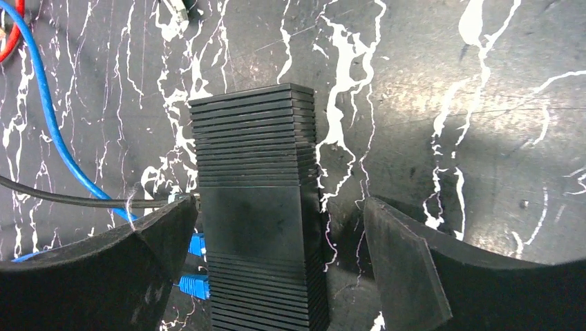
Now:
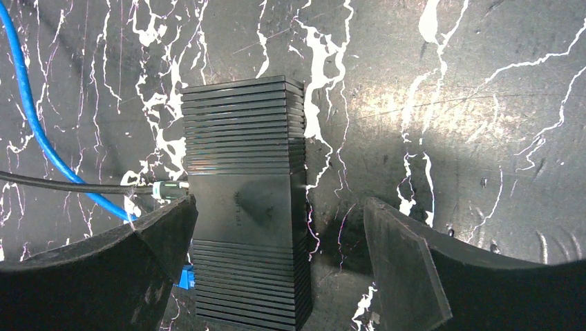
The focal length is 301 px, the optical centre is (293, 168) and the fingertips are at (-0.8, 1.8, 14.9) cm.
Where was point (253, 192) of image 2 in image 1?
[264, 203]
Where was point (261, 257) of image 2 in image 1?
[273, 268]
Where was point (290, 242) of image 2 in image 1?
[302, 253]
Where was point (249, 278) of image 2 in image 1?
[262, 291]
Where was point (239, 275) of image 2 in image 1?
[252, 288]
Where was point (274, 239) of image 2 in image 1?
[287, 251]
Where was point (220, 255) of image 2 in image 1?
[232, 267]
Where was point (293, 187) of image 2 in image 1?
[303, 197]
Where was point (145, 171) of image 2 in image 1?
[164, 168]
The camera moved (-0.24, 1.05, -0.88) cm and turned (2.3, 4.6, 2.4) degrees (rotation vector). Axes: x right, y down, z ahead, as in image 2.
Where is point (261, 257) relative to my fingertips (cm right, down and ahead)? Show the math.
Match in image 1: (273, 268)
Lens distortion: small
With the camera's turn undone = (273, 268) rotated by (-2.3, -4.6, -2.4) degrees = (253, 284)
Shift in y = 284 - 257 = 27 px
Pixels from centre = 284 - 168 = 116 px
Depth = (focal length * move down - pixels from centre * move ahead) / shift = (301 * 1.05 - 116 * (-0.88)) / 27 = (316.05 - (-102.08)) / 27 = 418.13 / 27 = 15.5 cm
Right of the camera = (x - centre x) * depth / focal length = (261 - 293) * 15.5 / 301 = -1.6 cm
Down from the camera = (y - centre y) * depth / focal length = (257 - 168) * 15.5 / 301 = 4.6 cm
From the fingertips = (right, down, depth) - fingertips = (-1.6, 4.6, 15.5) - (-0.8, 1.8, 14.9) = (-0.8, 2.8, 0.6) cm
Between the fingers? no
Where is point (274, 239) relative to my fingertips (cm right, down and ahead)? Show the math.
Match in image 1: (287, 251)
Lens distortion: small
With the camera's turn undone = (287, 251) rotated by (-2.3, -4.6, -2.4) degrees = (266, 265)
Shift in y = 265 - 239 = 26 px
Pixels from centre = 265 - 168 = 97 px
Depth = (focal length * move down - pixels from centre * move ahead) / shift = (301 * 1.05 - 97 * (-0.88)) / 26 = (316.05 - (-85.36)) / 26 = 401.41 / 26 = 15.4 cm
Right of the camera = (x - centre x) * depth / focal length = (274 - 293) * 15.4 / 301 = -1.0 cm
Down from the camera = (y - centre y) * depth / focal length = (239 - 168) * 15.4 / 301 = 3.6 cm
From the fingertips = (right, down, depth) - fingertips = (-1.0, 3.6, 15.4) - (-0.8, 1.8, 14.9) = (-0.2, 1.8, 0.5) cm
Between the fingers? maybe
